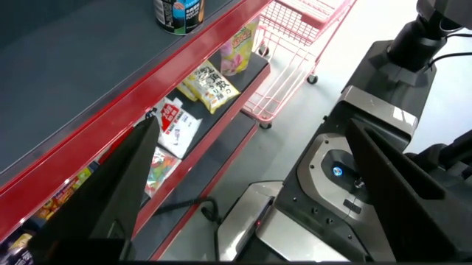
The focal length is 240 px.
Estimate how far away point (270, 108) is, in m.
1.455
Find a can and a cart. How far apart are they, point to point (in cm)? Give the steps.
Can: pixel (179, 13), depth ≈ 31.0 cm
Cart: pixel (299, 21), depth ≈ 80.2 cm
Gap across the image ≈ 36.6 cm
Depth gap = 80.2 - 31.0 = 49.2 cm
Straight-line distance = sqrt(gap across the image^2 + depth gap^2) = sqrt(36.6^2 + 49.2^2) = 61.3 cm
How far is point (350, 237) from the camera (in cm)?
35.2
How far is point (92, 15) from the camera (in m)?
0.326
